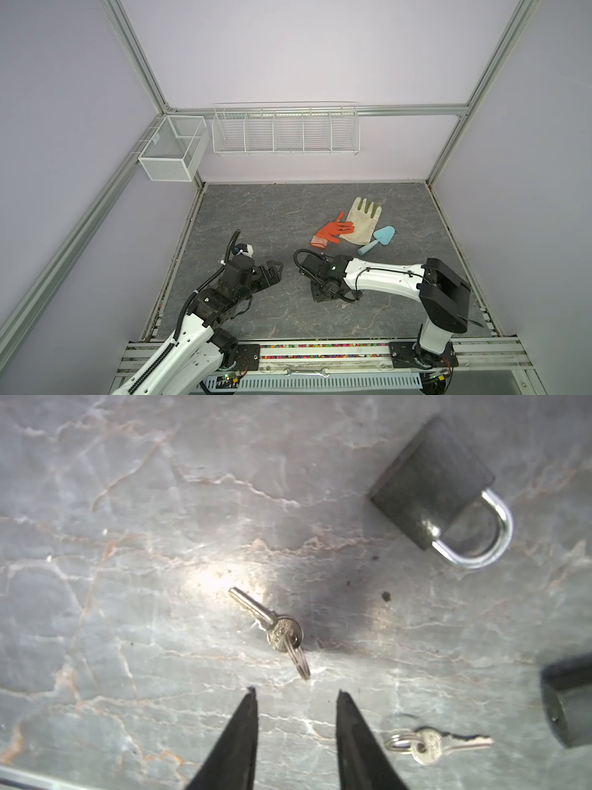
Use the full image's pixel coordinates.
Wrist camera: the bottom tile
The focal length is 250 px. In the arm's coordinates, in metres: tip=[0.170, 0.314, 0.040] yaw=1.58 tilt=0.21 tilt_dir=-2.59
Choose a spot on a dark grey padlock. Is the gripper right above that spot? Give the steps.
Dark grey padlock: pixel (436, 488)
Spot straight below the gripper: (300, 655)
Gap right in the image ≈ 0.046 m
Gap up in the image ≈ 0.074 m
Image right, in the arm's axes = (cos(yaw), sin(yaw)) = (cos(1.58), sin(1.58)) = (-0.009, 1.000)
Image up, in the arm's axes = (-sin(yaw), cos(yaw)) = (-1.000, -0.009)
Move = gap right × image right + gap up × image up = 0.046 × (-0.009, 1.000) + 0.074 × (-1.000, -0.009) = (-0.074, 0.045) m
Target = tip + move = (0.170, 0.314) + (-0.074, 0.045) = (0.096, 0.359) m
Length of the move = √((-0.074)² + 0.045²) = 0.087 m
Lined up (within 0.02 m)? 0.087 ≥ 0.02, so no
